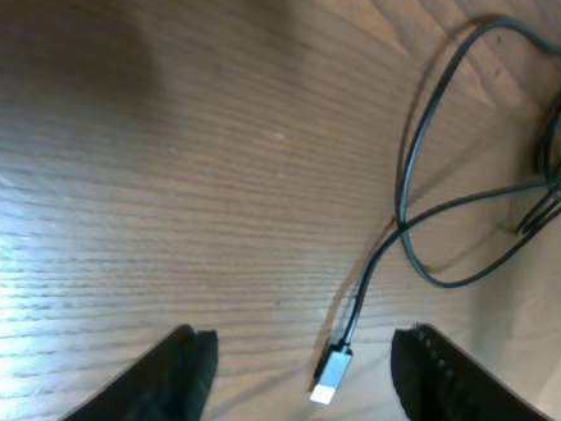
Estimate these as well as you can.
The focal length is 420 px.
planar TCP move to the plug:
0.018 m right; 0.126 m down
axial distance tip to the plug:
0.112 m
